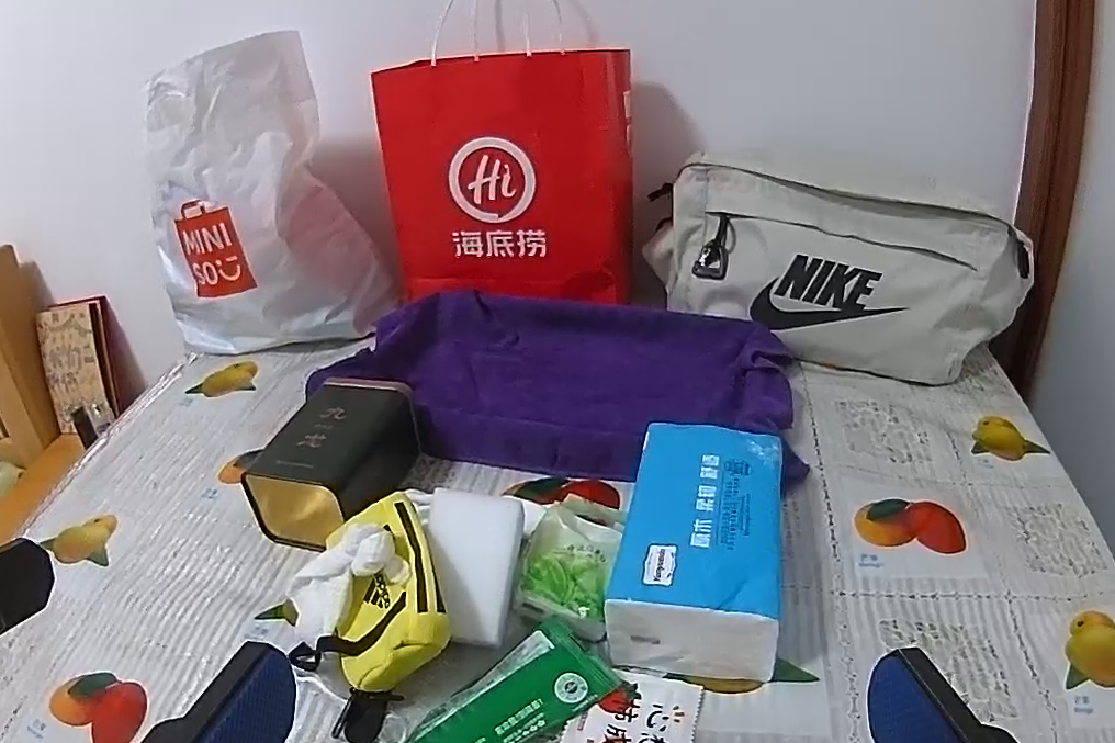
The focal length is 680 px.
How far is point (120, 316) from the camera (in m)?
0.847
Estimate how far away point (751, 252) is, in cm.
58.7
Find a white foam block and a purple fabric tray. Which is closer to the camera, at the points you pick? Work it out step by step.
White foam block: at (476, 550), depth ~ 35.4 cm
Purple fabric tray: at (570, 391), depth ~ 57.7 cm
Comparison: 35.4 < 57.7
Answer: white foam block
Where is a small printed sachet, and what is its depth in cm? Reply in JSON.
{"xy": [635, 731], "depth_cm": 31.5}
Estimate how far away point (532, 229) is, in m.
0.618
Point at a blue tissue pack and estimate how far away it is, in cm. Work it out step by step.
Location: (701, 550)
Edge pixels: (618, 547), (782, 562)
Span in pixels = sqrt((782 - 618)**2 + (562 - 547)**2) = 165 px
Real span ~ 8.6 cm
Distance = focal length * real span / span in pixels = 680 * 8.6 / 165 = 35.4 cm
